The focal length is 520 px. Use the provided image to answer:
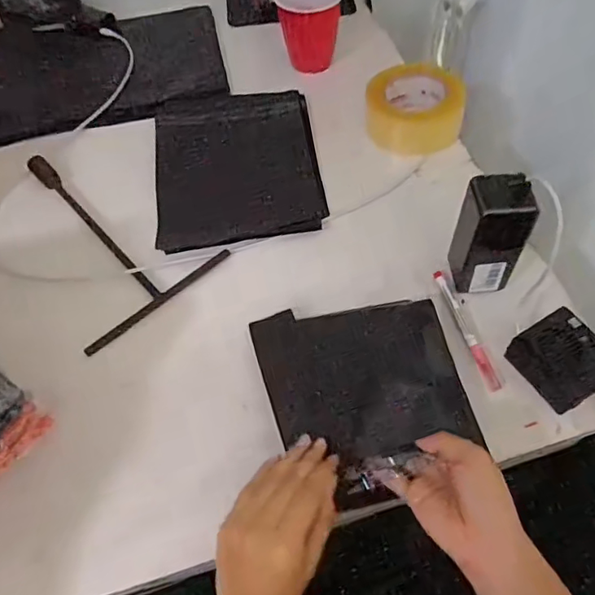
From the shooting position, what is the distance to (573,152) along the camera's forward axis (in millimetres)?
713

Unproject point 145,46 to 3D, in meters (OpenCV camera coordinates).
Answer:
(-0.241, -0.398, 0.826)

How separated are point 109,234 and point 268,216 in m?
0.19

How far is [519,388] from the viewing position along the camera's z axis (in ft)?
1.61

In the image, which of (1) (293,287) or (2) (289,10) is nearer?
(1) (293,287)

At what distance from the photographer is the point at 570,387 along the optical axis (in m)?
0.47

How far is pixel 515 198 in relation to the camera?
457mm

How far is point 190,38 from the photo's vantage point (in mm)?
830

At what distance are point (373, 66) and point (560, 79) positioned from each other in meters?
0.26

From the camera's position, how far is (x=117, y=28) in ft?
2.79

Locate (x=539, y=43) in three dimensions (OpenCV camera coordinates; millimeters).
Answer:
(344, -362, 720)

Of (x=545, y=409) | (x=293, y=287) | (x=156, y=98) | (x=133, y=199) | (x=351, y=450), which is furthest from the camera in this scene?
(x=156, y=98)

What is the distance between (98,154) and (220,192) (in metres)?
0.19

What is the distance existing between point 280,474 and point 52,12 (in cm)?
85.4

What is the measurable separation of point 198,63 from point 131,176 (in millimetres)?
245

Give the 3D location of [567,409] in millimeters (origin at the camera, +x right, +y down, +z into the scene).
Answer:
(247, 102, 472)

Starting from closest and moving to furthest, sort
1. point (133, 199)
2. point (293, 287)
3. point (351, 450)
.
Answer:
point (351, 450), point (293, 287), point (133, 199)

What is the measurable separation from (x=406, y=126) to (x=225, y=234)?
0.928ft

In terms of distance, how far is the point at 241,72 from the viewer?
774 mm

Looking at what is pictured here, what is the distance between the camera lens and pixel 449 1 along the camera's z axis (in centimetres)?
83.3

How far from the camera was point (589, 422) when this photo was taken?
466 millimetres

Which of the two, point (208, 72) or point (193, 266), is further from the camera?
point (208, 72)

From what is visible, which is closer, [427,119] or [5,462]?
[5,462]
